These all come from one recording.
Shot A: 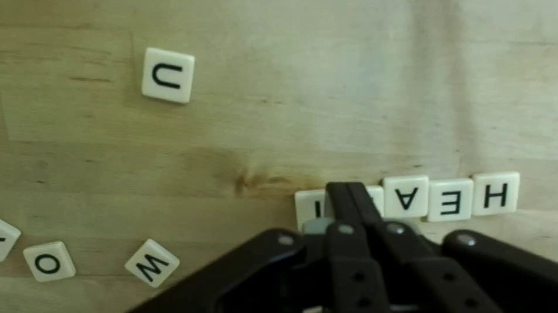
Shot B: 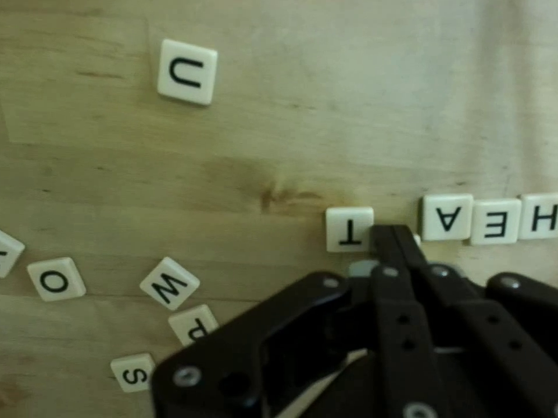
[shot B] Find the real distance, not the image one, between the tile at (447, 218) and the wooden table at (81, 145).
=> About 14.3 centimetres.
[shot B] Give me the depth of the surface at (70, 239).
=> About 18.3 centimetres.
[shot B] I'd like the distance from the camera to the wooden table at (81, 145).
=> About 16.7 centimetres.
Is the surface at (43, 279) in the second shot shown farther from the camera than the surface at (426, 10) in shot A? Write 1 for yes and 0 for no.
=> 1
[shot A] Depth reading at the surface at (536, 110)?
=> About 17.6 centimetres.
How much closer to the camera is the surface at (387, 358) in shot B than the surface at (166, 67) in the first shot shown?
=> 8.2 centimetres.
